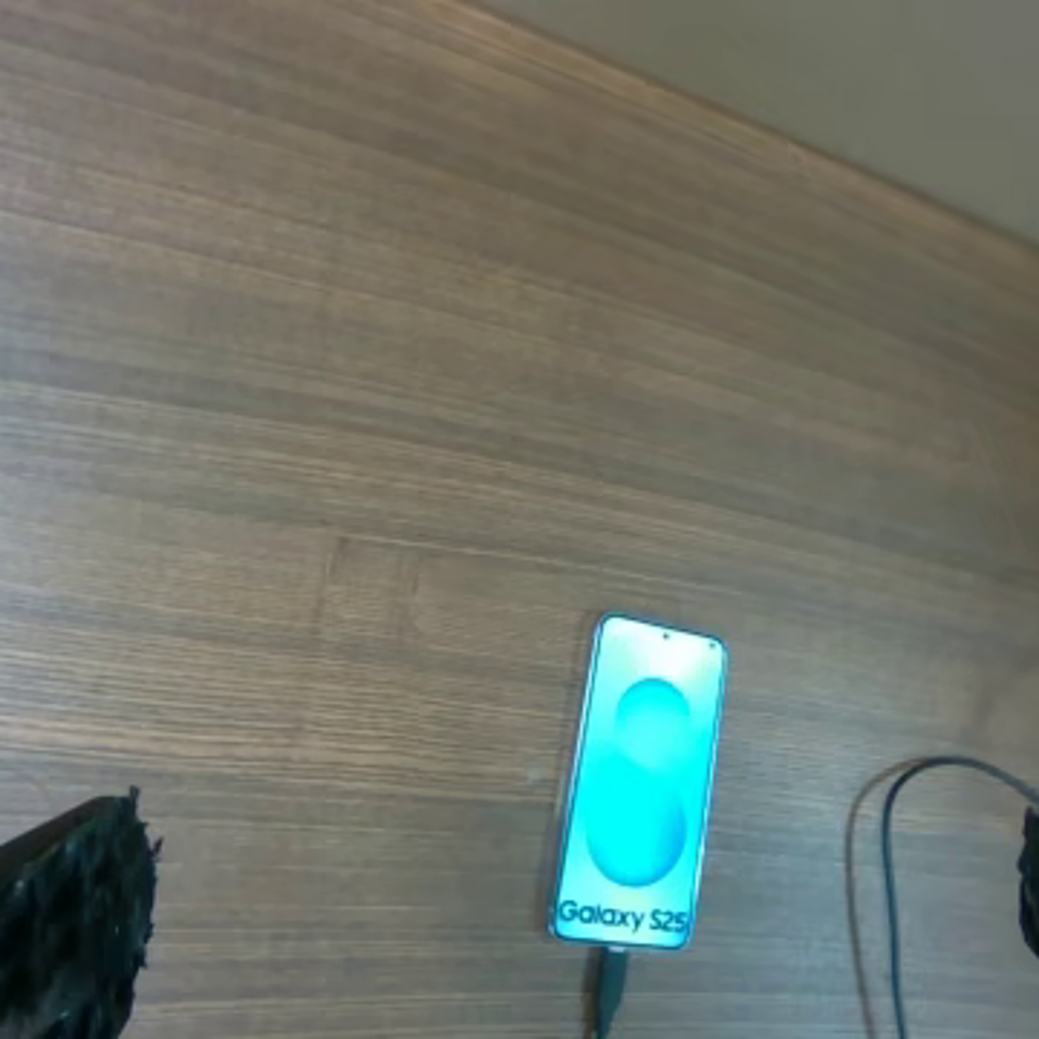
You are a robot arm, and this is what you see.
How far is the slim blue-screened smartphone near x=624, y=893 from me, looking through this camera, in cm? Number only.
42.2
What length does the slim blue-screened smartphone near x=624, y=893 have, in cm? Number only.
14.4
